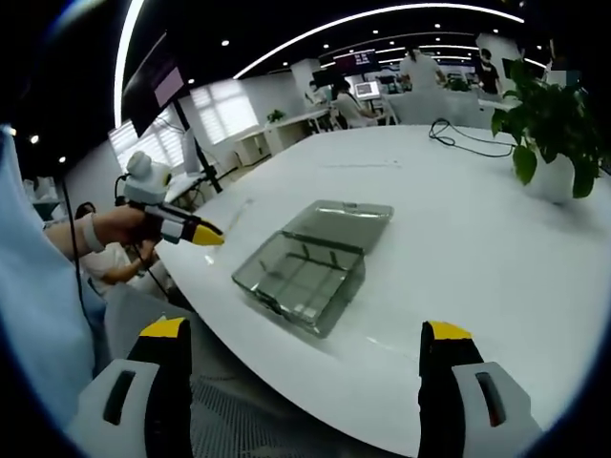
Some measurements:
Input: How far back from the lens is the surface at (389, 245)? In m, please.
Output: It's about 0.291 m away.
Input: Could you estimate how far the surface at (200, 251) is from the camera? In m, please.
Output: I'd estimate 0.476 m.
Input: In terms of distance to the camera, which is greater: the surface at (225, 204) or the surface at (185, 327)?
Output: Farther: the surface at (225, 204)
